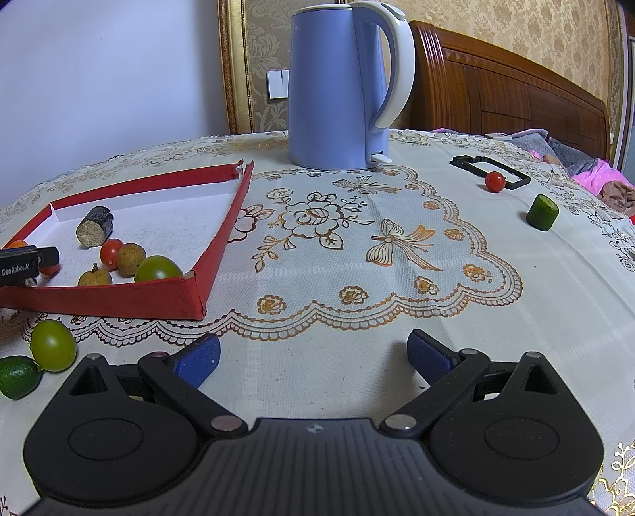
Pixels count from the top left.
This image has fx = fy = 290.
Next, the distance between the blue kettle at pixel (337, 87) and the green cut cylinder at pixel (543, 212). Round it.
11 inches
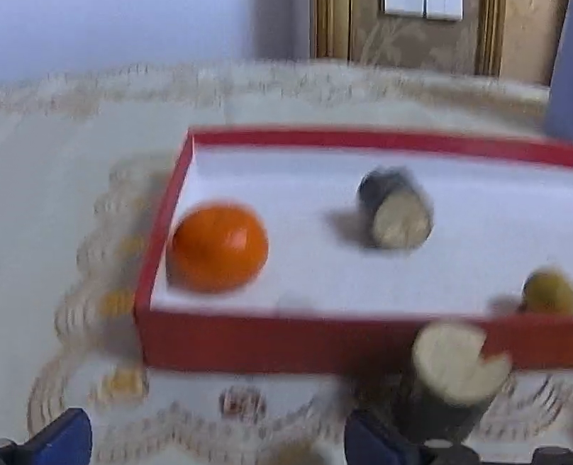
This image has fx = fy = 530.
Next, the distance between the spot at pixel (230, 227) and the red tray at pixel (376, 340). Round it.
3 inches
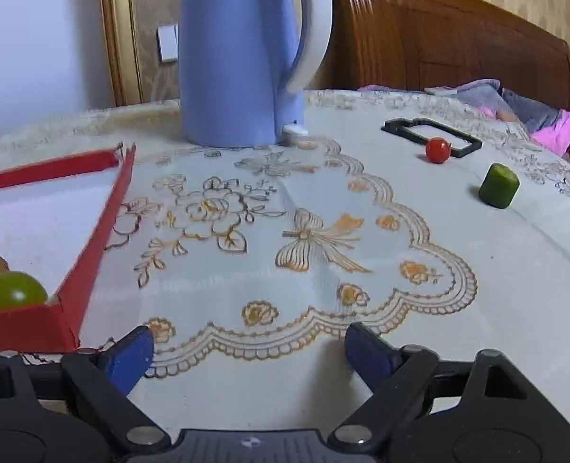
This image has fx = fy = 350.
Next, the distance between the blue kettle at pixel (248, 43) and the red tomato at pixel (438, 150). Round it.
9 inches
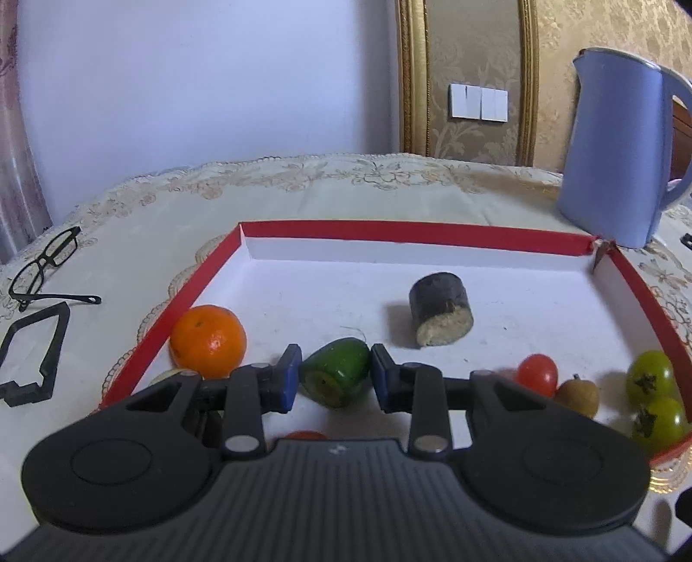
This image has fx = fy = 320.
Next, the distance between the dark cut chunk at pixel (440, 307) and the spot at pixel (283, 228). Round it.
6 inches
